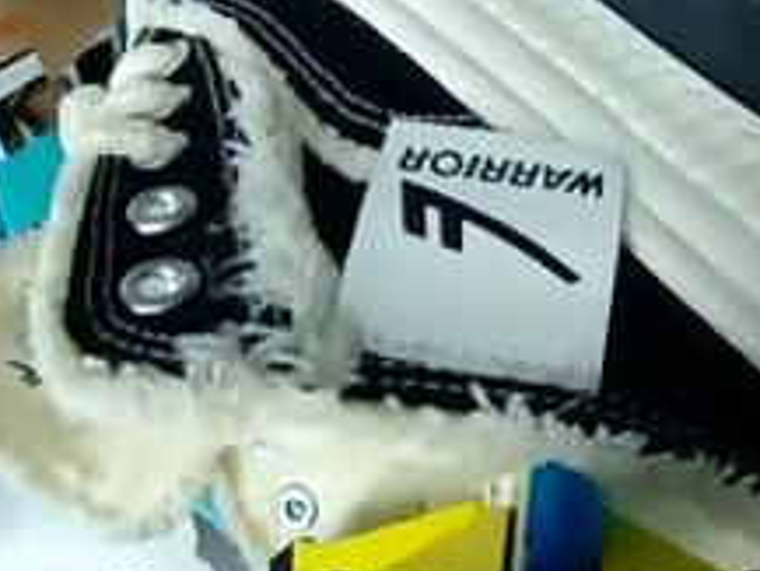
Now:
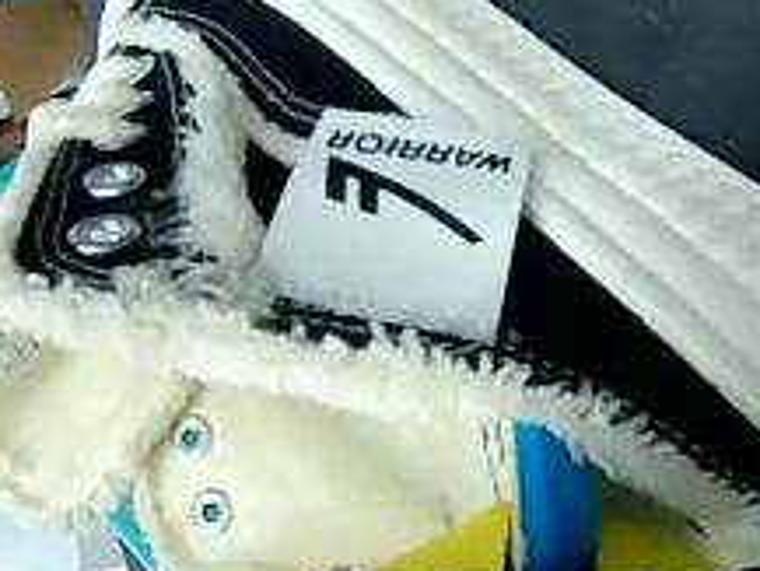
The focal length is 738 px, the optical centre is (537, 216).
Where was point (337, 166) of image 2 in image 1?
[413, 192]
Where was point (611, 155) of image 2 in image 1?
[705, 159]
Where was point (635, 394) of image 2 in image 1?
[751, 453]
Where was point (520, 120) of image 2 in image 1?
[604, 120]
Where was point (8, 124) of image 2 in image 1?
[43, 83]
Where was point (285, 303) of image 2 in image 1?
[371, 361]
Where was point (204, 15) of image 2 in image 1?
out of view
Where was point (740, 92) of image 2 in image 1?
out of view
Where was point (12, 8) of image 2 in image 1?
out of view
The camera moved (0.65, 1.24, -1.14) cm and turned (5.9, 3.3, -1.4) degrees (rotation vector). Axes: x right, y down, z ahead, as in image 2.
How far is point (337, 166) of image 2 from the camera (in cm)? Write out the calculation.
Same point in image 1: (413, 192)
Lens distortion: small
Corrected for the turn = (413, 192) rotated by (-5.9, -3.3, 1.4) degrees = (368, 265)
Shift in y = 265 - 166 = 99 px
Pixels from centre = 265 - 216 = 49 px
Depth = (focal length * move down - pixels from centre * move ahead) / shift = (738 * 1.24 - 49 * (-1.14)) / 99 = (915.12 - (-55.86)) / 99 = 970.98 / 99 = 9.8 cm
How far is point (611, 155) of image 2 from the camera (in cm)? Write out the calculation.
Same point in image 1: (705, 159)
Lens distortion: small
Corrected for the turn = (705, 159) rotated by (-5.9, -3.3, 1.4) degrees = (661, 239)
Shift in y = 239 - 155 = 84 px
Pixels from centre = 239 - 216 = 23 px
Depth = (focal length * move down - pixels from centre * move ahead) / shift = (738 * 1.24 - 23 * (-1.14)) / 84 = (915.12 - (-26.22)) / 84 = 941.34 / 84 = 11.2 cm
